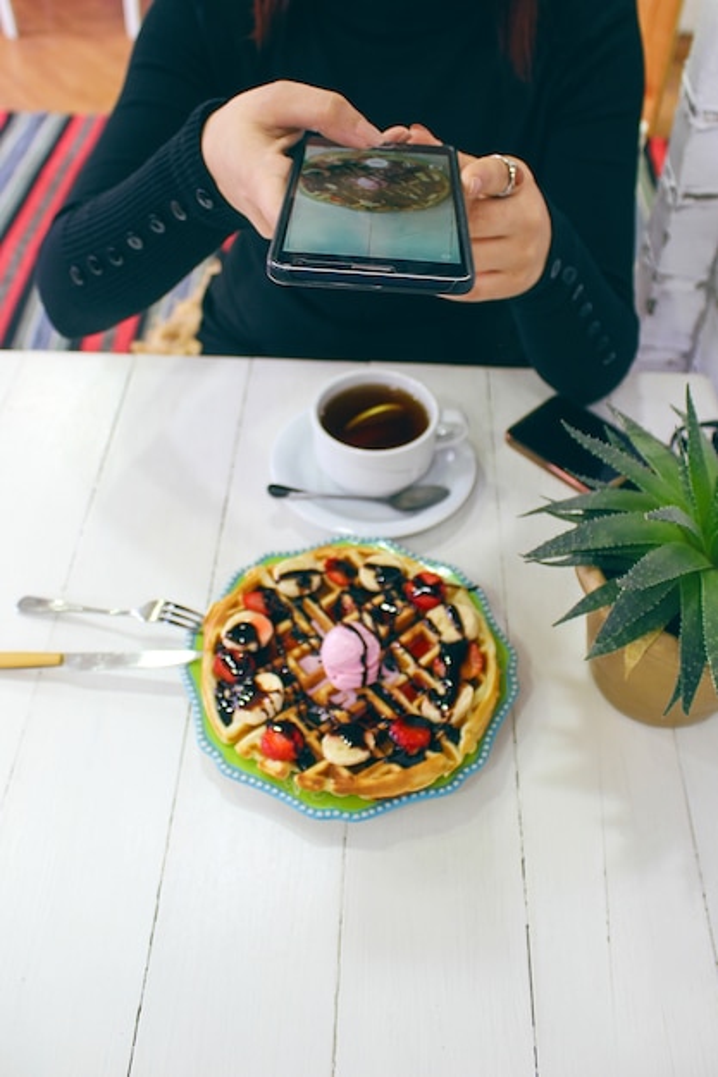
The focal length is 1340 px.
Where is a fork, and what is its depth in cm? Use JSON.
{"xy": [138, 613], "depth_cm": 87.2}
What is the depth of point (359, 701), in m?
0.815
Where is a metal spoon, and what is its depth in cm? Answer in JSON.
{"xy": [393, 499], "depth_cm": 93.7}
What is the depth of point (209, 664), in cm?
82.2
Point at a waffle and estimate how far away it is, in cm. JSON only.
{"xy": [384, 699], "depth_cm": 81.4}
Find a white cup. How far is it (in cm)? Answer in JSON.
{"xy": [396, 424], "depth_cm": 93.6}
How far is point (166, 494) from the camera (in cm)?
95.8
